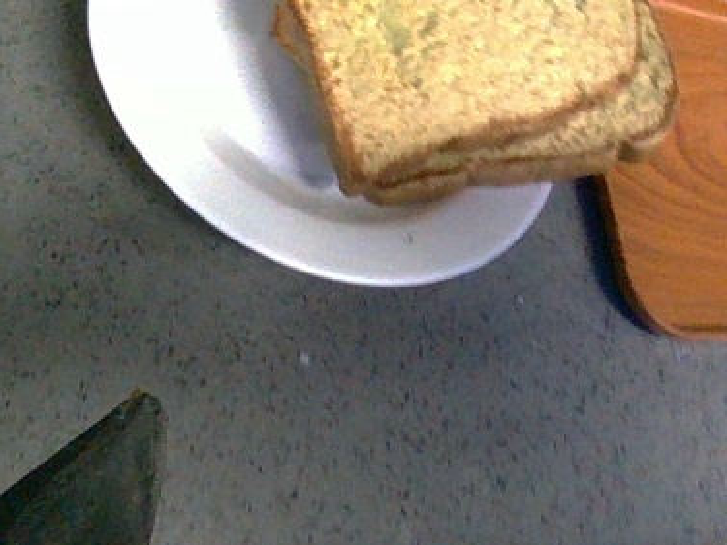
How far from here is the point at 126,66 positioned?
26.6 centimetres

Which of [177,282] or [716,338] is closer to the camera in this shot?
[177,282]

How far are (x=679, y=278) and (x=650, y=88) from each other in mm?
106

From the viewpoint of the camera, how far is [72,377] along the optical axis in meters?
0.247

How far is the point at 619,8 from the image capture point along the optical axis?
305 mm

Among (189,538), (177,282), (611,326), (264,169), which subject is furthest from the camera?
(611,326)

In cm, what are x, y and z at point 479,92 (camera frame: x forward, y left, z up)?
(28.4, -4.3, 6.7)

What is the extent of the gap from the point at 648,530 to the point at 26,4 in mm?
318

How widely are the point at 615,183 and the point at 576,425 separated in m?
0.129

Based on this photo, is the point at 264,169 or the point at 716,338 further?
the point at 716,338

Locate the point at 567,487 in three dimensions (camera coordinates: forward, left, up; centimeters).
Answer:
(30.8, -8.2, -8.6)

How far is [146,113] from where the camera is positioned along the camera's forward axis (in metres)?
0.262

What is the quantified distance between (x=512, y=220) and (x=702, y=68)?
0.225 metres

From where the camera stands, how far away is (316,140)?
0.314m

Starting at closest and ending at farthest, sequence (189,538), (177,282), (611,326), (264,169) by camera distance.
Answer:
1. (189,538)
2. (177,282)
3. (264,169)
4. (611,326)

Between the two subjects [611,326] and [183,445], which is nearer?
[183,445]

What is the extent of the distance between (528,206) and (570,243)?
5.6 centimetres

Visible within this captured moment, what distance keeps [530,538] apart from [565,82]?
17.5 cm

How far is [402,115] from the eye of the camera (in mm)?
277

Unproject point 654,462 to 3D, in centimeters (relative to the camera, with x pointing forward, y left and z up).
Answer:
(33.0, -12.6, -8.2)

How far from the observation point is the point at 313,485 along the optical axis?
266 millimetres

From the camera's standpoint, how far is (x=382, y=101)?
27.6 centimetres

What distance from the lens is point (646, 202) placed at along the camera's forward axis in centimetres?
38.5
